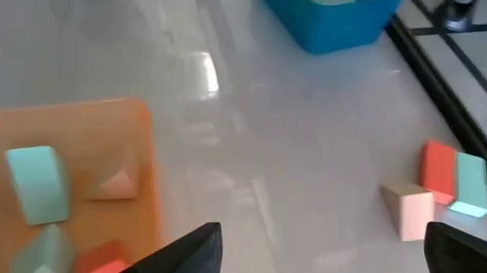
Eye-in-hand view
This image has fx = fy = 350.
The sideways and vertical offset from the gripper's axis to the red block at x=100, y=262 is 13.6 cm to the left and 7.4 cm down.
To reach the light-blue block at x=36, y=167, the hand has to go left.
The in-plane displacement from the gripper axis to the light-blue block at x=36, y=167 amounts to 19.5 cm to the left and 2.1 cm down.
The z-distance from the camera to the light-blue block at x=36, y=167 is 25.1 cm.
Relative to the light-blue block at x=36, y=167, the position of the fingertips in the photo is lower.
